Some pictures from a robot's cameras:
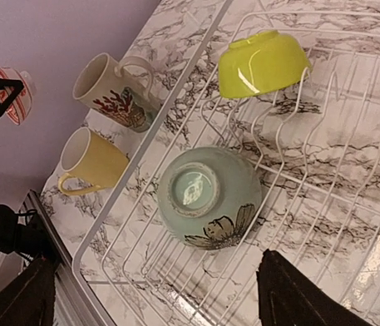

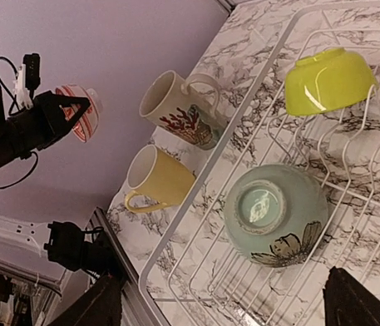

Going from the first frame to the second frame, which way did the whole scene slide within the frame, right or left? right
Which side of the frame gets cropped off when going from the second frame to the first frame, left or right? left
